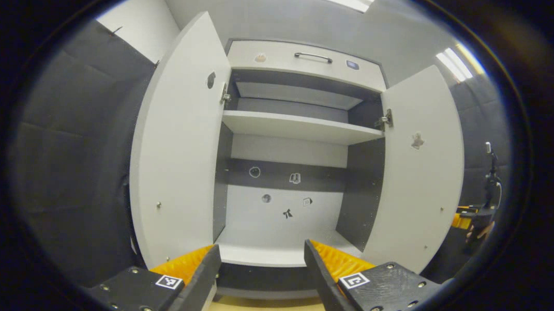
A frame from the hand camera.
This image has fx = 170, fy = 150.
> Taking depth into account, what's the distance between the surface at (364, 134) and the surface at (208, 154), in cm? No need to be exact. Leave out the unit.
46
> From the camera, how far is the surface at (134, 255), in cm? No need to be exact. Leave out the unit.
57
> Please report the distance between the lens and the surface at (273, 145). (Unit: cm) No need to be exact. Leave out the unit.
68
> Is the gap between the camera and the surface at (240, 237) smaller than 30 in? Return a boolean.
True
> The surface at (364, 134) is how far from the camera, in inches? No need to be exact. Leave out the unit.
19
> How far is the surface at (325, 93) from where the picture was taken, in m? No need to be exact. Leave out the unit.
0.56
